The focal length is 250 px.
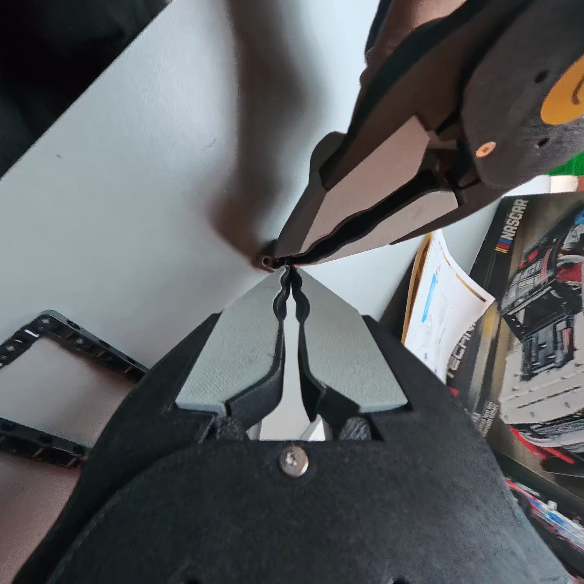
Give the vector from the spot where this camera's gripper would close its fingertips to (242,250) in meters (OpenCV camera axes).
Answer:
(-0.032, -0.013, 0.009)

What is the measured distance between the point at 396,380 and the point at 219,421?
0.163 ft

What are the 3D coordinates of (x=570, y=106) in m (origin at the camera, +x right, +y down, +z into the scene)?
(0.096, -0.064, 0.085)

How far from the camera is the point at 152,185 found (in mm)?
125

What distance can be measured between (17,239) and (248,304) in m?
0.099

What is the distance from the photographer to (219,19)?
0.126 metres

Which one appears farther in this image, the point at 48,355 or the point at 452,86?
the point at 48,355

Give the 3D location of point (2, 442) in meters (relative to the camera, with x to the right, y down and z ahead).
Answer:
(-0.126, 0.065, 0.107)

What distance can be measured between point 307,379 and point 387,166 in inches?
3.56

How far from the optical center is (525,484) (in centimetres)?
28.0

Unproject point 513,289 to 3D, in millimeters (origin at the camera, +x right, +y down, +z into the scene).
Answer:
(331, -3, 367)

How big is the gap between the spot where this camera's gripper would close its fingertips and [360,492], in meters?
0.120

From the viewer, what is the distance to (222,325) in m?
0.090

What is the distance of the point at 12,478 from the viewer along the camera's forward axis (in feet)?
0.383

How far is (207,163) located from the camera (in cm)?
13.8

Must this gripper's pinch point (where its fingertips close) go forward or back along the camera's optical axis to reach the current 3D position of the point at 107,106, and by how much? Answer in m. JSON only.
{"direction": "back", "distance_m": 0.044}

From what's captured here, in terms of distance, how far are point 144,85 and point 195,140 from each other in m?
0.028

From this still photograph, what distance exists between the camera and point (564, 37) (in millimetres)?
68

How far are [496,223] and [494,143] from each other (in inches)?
16.51

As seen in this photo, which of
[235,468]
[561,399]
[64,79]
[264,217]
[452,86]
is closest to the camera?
[235,468]

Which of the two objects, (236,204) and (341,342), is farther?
(236,204)

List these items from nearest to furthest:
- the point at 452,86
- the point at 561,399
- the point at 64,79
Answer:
the point at 452,86
the point at 64,79
the point at 561,399

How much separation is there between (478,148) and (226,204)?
0.125 meters

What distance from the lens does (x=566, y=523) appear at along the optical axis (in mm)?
248

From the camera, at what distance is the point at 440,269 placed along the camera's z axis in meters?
0.333

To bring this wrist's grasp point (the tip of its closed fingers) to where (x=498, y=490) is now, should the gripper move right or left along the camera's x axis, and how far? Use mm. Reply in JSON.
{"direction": "right", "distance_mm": 42}

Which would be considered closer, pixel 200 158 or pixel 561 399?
pixel 200 158
